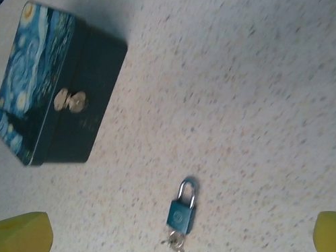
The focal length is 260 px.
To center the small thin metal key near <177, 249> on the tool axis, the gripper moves 0.3 cm to the left and 14.4 cm down.
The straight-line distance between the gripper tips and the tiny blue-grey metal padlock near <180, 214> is 15.9 cm.
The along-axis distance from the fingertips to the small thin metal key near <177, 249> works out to 10.5 cm.
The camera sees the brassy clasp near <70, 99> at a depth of 28.7 cm.
